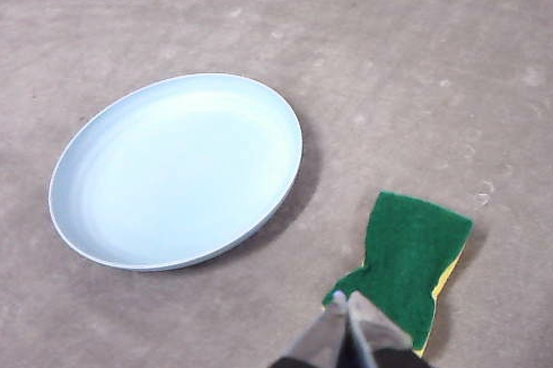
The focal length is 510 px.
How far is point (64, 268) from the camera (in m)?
0.383
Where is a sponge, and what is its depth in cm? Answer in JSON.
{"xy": [415, 238], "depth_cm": 32.4}
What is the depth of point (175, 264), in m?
0.343
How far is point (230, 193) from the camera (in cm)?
40.1
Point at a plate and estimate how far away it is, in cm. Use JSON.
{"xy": [180, 168], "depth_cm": 42.1}
